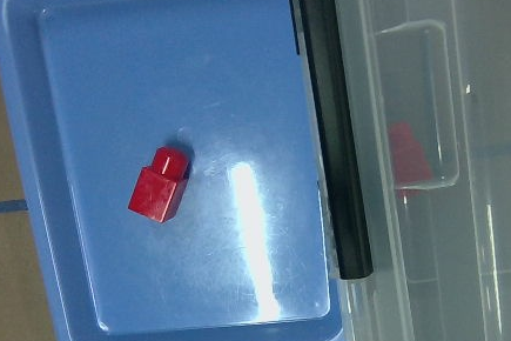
Before I do anything, I need to know how wide the red block located at [162, 182] is. Answer in centimeters. Just the number. Answer: 3.5
wondering how long the red block located at [162, 182] is
Answer in centimeters. Just the number. Answer: 5.9
